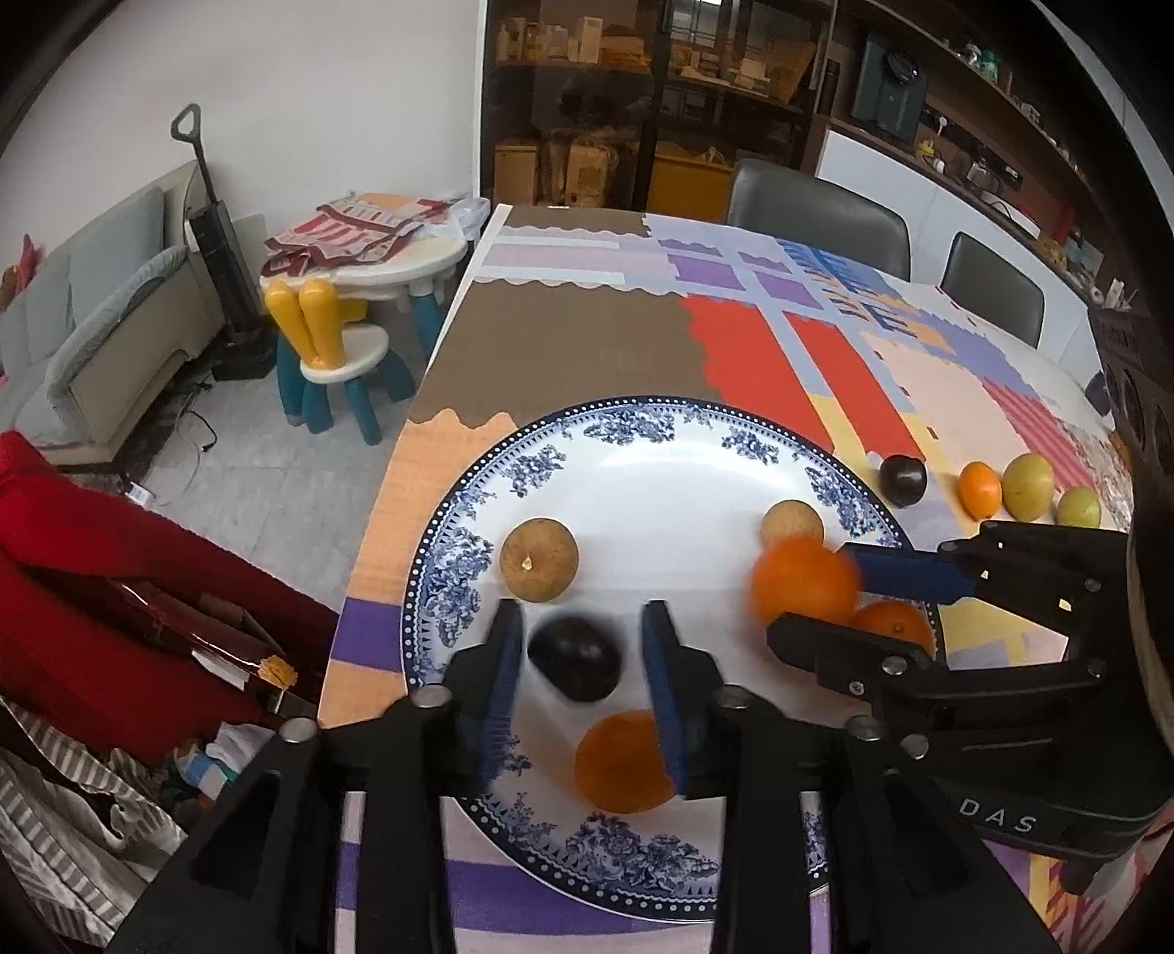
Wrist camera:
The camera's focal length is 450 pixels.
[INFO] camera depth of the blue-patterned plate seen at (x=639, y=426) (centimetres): 21
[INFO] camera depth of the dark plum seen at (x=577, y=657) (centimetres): 10
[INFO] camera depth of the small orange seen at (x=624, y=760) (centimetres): 10
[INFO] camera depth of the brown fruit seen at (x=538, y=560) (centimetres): 14
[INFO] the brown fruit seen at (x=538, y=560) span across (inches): 1
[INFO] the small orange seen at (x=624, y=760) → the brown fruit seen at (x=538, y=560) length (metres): 0.07
